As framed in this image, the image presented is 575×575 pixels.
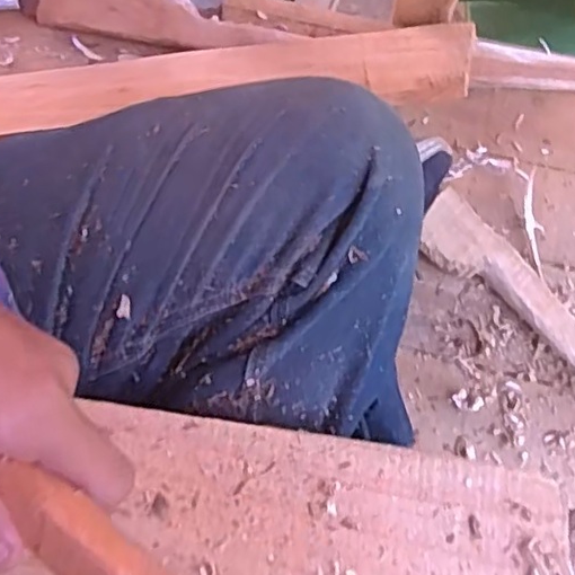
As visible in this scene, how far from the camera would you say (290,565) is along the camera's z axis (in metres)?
0.38

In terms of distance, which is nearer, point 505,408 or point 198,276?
point 198,276

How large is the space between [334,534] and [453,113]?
0.36 metres

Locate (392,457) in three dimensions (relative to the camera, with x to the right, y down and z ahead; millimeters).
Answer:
(59, 87, 395)

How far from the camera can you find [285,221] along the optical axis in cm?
36.4

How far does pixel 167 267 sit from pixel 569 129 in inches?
15.11

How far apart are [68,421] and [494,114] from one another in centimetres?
45.1

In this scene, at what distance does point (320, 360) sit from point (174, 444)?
8.6 cm

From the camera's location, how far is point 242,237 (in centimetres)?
36.8

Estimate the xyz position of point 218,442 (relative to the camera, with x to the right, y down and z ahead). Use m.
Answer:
(-0.034, 0.075, 0.386)

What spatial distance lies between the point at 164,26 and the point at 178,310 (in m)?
0.33

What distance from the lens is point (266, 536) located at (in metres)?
0.38

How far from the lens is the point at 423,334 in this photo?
0.57 metres

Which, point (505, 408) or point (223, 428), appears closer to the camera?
point (223, 428)

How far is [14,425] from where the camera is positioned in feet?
0.83

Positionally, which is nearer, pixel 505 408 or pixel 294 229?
pixel 294 229

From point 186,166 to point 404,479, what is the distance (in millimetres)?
206

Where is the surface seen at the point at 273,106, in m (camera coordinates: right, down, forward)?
(-0.007, -0.101, 0.369)

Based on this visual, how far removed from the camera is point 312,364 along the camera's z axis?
0.40 m

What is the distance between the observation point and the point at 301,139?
35.6 centimetres

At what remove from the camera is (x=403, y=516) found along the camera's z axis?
39.0cm
